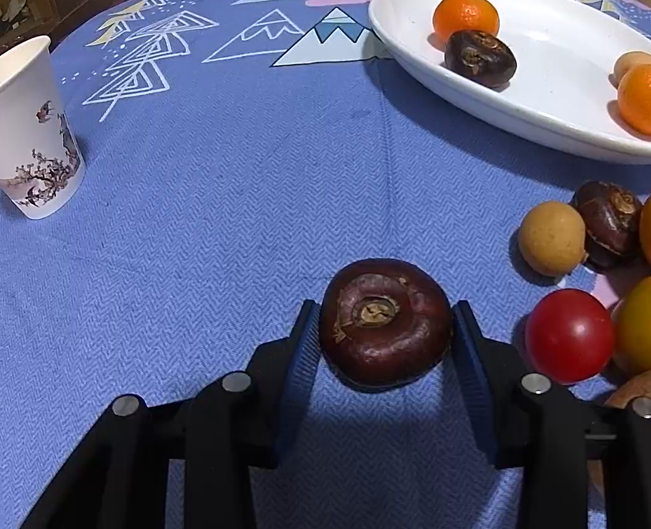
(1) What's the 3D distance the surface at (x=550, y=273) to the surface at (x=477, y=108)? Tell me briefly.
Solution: Looks like 3.2 inches.
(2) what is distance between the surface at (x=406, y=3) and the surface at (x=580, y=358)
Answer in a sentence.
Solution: I get 10.3 inches.
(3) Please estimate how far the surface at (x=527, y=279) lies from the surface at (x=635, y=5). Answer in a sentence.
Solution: I'd say 21.7 inches.
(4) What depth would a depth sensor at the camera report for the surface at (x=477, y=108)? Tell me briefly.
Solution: Approximately 6.0 inches.
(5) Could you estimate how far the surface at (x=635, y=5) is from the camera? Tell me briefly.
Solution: Depth: 12.2 inches.
